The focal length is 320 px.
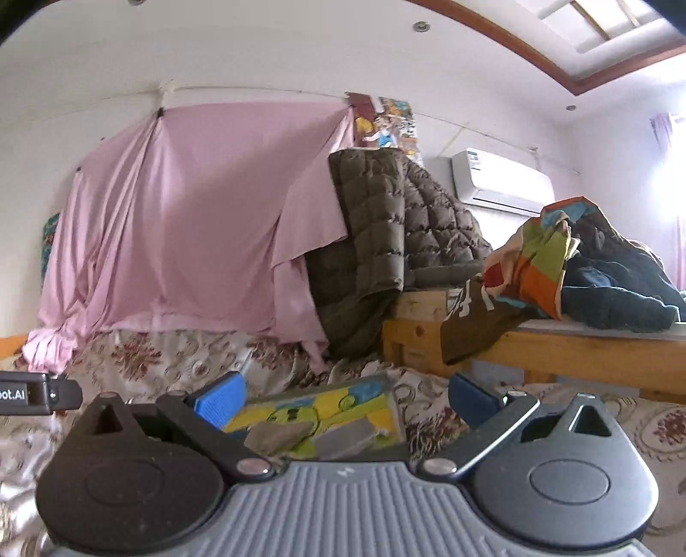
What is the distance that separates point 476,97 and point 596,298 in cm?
212.1

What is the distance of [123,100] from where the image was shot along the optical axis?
102.6 cm

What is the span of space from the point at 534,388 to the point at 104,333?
1.044 m

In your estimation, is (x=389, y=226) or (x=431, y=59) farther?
(x=431, y=59)

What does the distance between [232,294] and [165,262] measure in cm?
28.4

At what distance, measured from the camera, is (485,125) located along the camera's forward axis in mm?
1767

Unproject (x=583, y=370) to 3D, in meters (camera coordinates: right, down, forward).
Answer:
(0.301, 0.094, 0.316)

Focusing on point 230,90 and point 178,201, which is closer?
point 178,201

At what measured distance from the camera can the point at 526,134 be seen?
192.8 centimetres

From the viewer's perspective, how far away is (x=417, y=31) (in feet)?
4.568

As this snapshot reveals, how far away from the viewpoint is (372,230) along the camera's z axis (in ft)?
2.618

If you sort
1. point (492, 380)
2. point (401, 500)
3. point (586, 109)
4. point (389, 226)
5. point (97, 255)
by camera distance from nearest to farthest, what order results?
point (401, 500)
point (492, 380)
point (389, 226)
point (97, 255)
point (586, 109)

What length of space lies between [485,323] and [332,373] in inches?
16.04

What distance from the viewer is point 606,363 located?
11.17 inches

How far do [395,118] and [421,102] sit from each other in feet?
0.958

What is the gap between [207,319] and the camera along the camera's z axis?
2.970ft

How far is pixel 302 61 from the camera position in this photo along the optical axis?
4.462 feet

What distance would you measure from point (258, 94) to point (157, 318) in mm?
1146

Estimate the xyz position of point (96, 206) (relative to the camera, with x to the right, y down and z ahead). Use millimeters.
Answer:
(-1022, -370, 963)

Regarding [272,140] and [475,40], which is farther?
[475,40]

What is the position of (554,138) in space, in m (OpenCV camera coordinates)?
(1.803, -1.385, 2.077)

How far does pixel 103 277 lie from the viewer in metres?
0.908

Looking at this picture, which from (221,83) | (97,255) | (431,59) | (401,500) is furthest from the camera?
(431,59)
